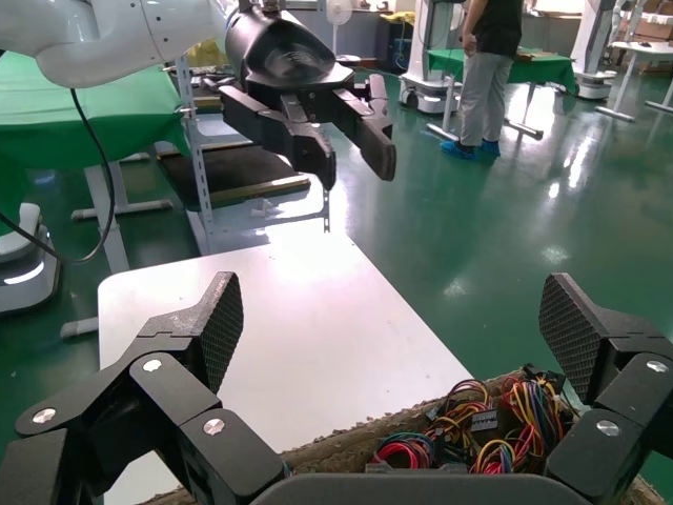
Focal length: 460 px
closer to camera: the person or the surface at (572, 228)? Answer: The surface at (572, 228)
